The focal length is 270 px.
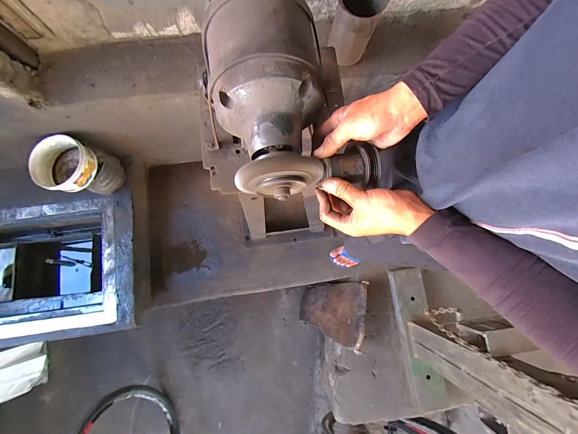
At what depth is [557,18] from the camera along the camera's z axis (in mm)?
225

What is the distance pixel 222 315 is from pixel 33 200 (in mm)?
1385

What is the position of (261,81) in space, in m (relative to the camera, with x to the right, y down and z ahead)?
(-0.033, -0.164, 0.322)

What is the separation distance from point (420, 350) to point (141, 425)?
82.79 inches

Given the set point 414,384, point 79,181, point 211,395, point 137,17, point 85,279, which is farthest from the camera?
point 211,395

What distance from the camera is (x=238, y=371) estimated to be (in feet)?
6.656

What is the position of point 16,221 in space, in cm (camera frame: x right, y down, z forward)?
(-126.4, 2.1, 123.5)

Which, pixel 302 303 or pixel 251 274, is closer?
pixel 251 274

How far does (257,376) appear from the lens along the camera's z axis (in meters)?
2.024

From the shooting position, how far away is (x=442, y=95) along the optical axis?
1.048 ft

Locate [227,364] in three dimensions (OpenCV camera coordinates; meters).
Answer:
(-0.473, 1.132, 2.041)

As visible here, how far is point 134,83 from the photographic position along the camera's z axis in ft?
2.853

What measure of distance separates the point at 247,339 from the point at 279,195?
6.548 ft

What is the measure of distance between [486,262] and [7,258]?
6.664 ft

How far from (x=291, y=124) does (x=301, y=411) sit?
7.323ft

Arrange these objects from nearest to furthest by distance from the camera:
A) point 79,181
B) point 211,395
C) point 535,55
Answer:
1. point 535,55
2. point 79,181
3. point 211,395

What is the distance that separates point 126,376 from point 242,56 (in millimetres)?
2666

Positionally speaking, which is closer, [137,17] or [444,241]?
[444,241]

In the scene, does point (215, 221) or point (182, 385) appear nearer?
point (215, 221)

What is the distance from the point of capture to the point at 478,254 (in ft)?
0.976

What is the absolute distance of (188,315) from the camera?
2072mm

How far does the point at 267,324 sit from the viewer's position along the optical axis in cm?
209.1

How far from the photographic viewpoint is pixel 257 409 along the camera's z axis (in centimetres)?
201.7
